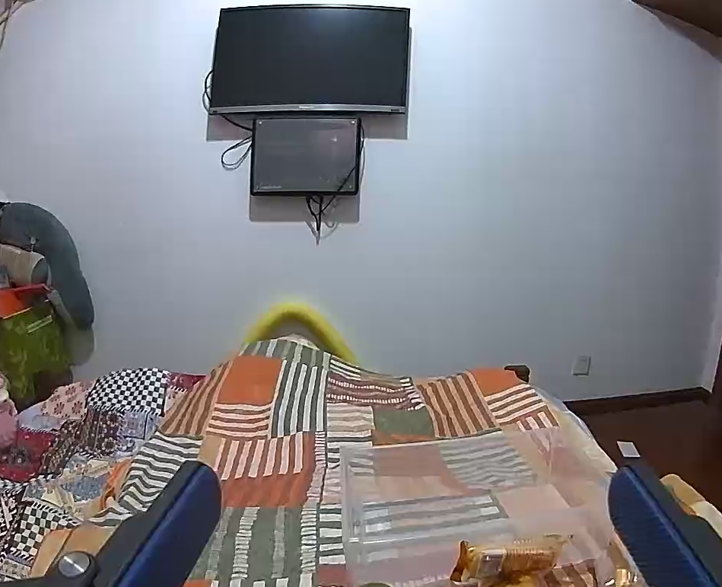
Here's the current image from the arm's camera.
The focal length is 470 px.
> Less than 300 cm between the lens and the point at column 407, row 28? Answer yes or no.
Yes
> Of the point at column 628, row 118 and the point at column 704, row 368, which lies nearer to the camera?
The point at column 628, row 118
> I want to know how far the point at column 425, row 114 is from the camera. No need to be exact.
About 169 cm
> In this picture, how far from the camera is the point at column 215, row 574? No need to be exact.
About 38 cm
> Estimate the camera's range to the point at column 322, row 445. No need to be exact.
About 74 cm
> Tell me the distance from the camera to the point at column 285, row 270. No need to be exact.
About 176 cm
